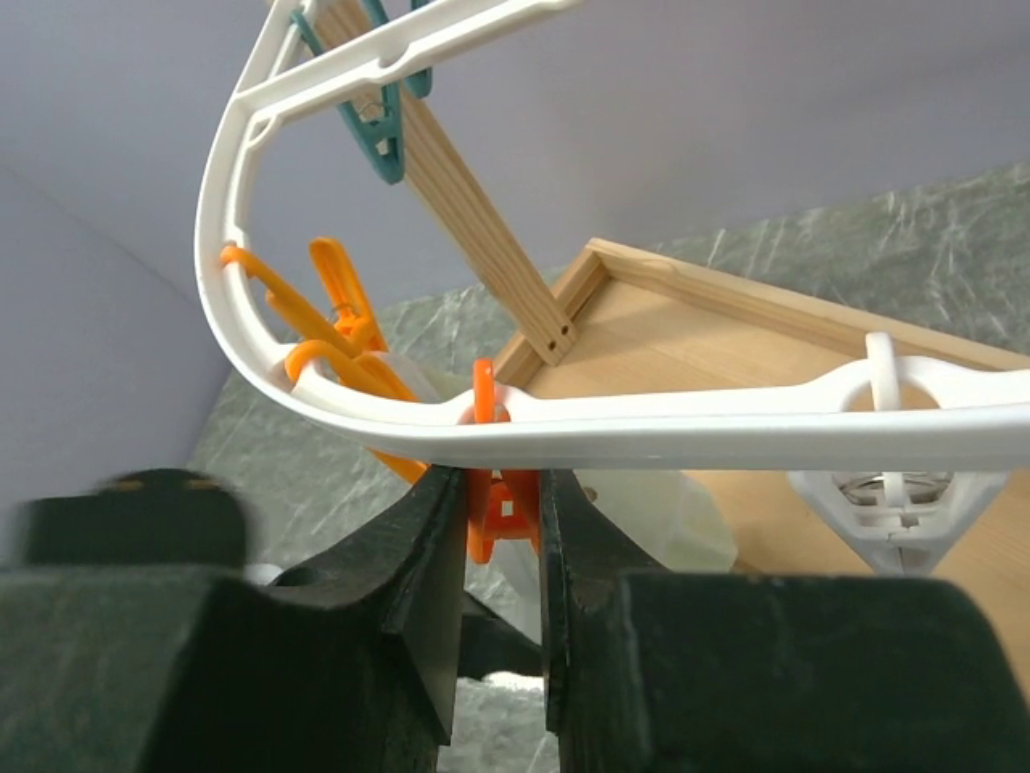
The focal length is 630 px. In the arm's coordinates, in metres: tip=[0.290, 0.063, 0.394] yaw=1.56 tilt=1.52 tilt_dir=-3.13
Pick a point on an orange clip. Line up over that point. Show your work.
Orange clip: at (517, 490)
Spot straight below the gripper: (504, 461)
Error right in the picture ~ 0.017 m
Error up in the picture ~ -0.022 m
Picture right, in the arm's axes = (cos(yaw), sin(yaw)) = (cos(1.56), sin(1.56)) = (0.011, 1.000)
Picture up, in the arm's axes = (-sin(yaw), cos(yaw)) = (-1.000, 0.011)
Move = error right * picture right + error up * picture up = 0.017 * (0.011, 1.000) + (-0.022) * (-1.000, 0.011) = (0.022, 0.017) m
Target = tip + move = (0.290, 0.063) + (0.022, 0.017) = (0.312, 0.080) m
Length of the move = sqrt(0.022**2 + 0.017**2) = 0.028 m
Already lined up (within 0.02 m)? 0.028 >= 0.02, so no
